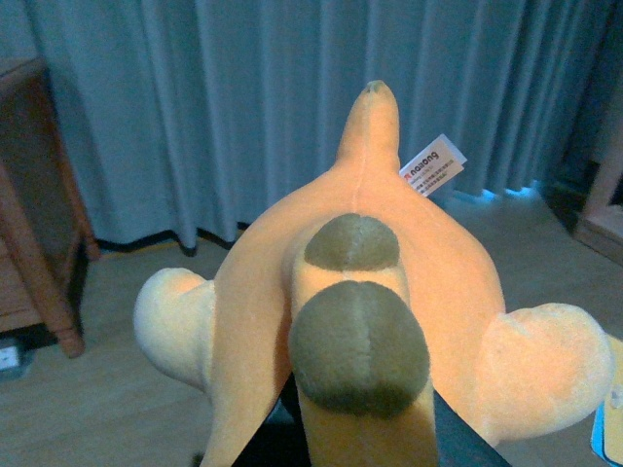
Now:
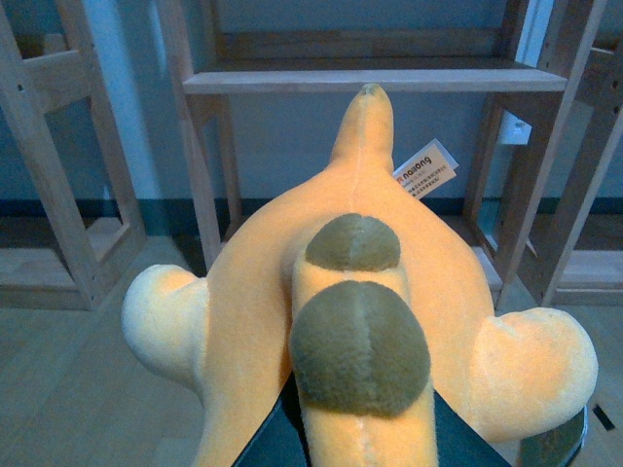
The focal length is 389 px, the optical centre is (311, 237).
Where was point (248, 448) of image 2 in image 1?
on the gripper
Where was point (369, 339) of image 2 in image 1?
on the gripper
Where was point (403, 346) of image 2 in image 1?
on the gripper
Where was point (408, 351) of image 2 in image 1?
on the gripper
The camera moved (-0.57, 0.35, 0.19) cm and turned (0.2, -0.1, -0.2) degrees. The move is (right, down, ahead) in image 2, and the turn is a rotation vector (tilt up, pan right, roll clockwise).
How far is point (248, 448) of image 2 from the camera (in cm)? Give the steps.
Same point in image 1: it moves with the camera, so can't triangulate
Estimated depth ≈ 6.1 cm
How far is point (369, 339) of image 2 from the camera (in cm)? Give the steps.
Same point in image 1: it moves with the camera, so can't triangulate
Estimated depth ≈ 6.2 cm
